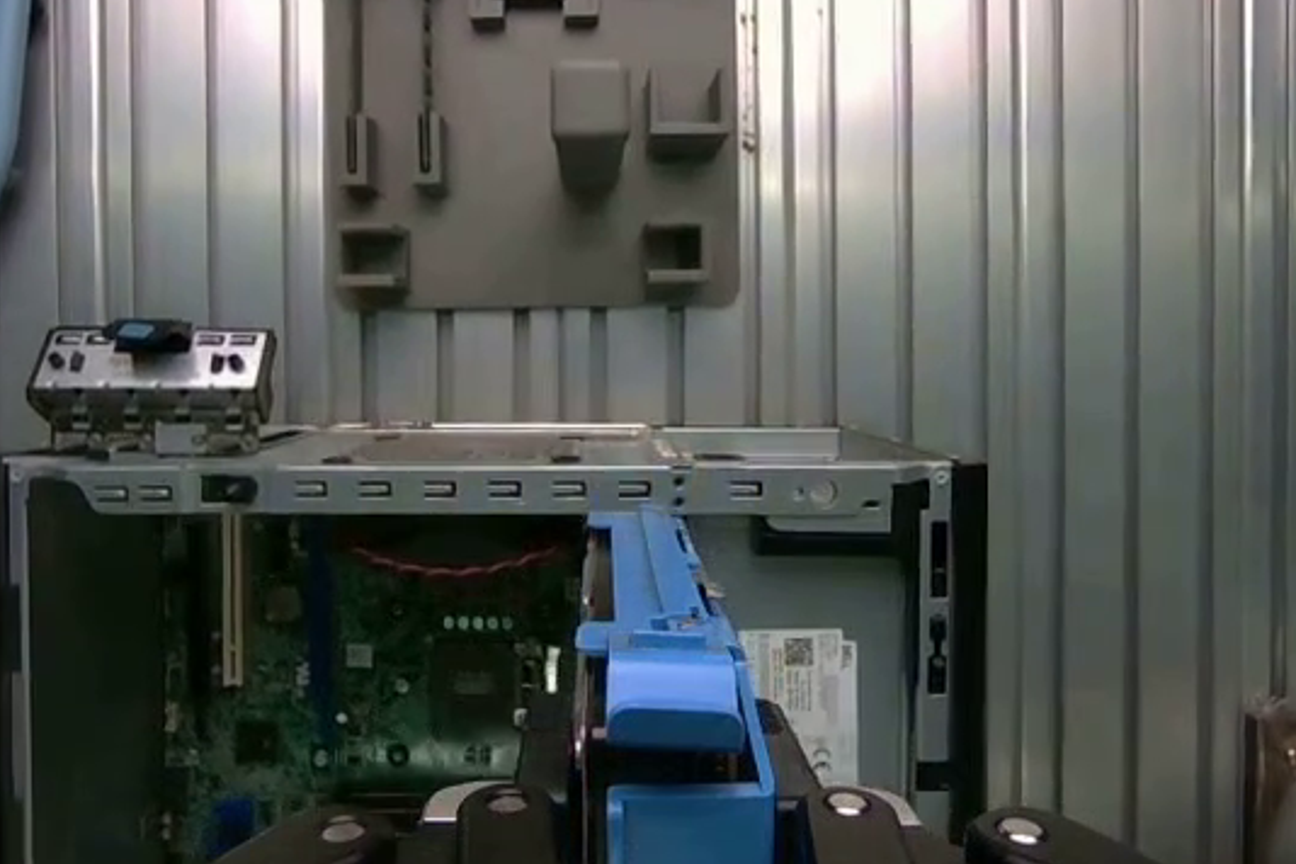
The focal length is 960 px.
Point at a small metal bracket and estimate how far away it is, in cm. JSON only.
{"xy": [154, 379], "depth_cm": 36.5}
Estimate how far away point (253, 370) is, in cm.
36.7
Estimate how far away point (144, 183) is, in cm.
50.0
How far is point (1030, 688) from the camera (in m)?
0.505
